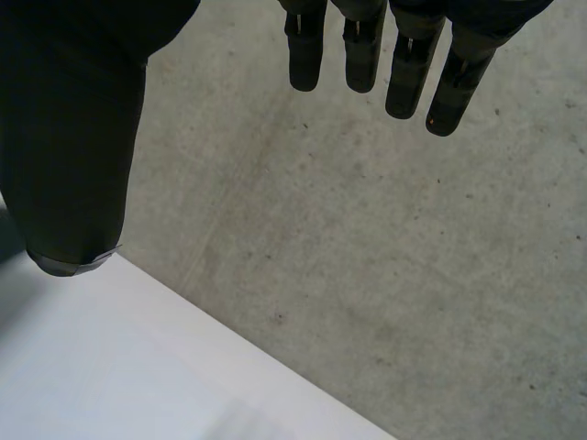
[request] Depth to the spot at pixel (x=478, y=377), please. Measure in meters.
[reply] 0.627 meters.
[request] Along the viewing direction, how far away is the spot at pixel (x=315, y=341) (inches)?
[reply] 27.3 inches.
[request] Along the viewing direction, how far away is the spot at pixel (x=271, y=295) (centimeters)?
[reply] 71.2 centimeters.
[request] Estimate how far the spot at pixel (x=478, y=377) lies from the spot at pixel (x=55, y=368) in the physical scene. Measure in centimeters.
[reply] 65.1 centimeters.
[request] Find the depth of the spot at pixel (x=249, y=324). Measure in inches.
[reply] 28.5 inches.
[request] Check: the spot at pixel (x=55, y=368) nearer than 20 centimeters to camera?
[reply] Nope.
